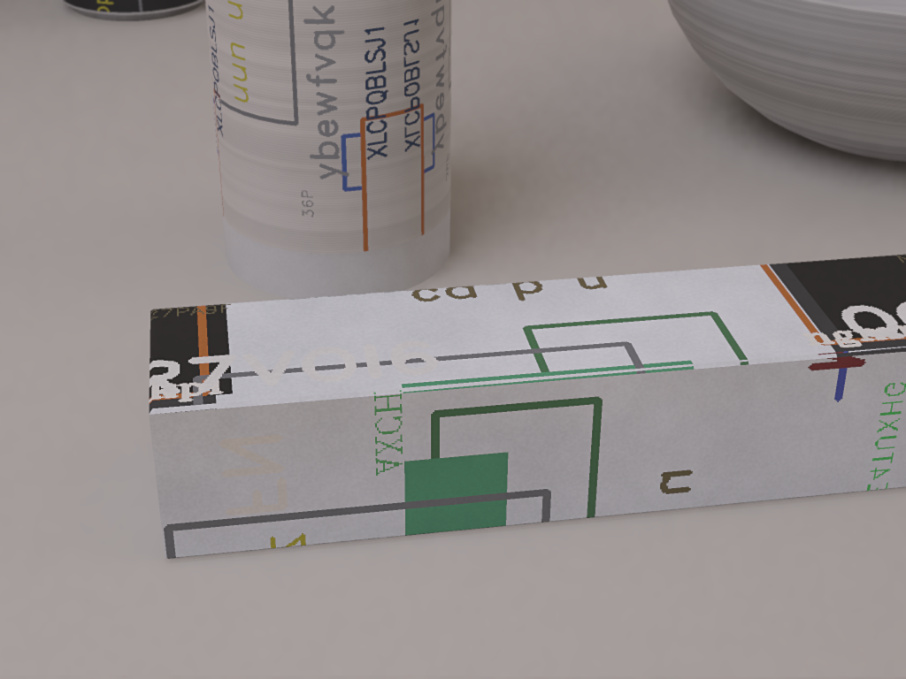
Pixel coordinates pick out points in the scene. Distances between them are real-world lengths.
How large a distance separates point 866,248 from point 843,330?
128 millimetres

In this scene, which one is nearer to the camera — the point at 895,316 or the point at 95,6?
the point at 895,316

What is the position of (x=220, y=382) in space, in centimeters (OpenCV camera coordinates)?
(-4.8, 0.9, 31.0)

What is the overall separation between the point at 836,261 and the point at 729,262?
0.274ft

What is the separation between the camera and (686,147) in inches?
20.38

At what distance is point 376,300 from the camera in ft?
1.12

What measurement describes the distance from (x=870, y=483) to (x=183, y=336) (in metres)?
0.16

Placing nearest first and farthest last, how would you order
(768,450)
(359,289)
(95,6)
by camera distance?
(768,450) → (359,289) → (95,6)

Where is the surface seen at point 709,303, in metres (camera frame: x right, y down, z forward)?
(0.058, -0.008, 0.340)

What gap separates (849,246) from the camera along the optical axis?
1.482ft

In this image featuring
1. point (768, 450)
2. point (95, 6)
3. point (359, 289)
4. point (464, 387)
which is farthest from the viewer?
point (95, 6)

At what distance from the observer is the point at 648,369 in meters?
0.32

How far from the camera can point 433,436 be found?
31.5 centimetres

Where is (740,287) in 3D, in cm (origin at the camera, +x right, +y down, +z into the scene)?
(6.6, -1.2, 34.7)

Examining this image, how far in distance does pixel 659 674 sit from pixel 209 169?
10.63 inches

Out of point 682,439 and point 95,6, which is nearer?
point 682,439

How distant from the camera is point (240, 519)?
1.039ft

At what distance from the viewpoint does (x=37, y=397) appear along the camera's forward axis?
37.5 cm

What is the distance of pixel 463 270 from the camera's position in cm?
43.7

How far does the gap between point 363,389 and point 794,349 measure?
0.306ft

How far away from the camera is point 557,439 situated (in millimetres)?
320

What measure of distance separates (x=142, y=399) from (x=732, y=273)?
148mm
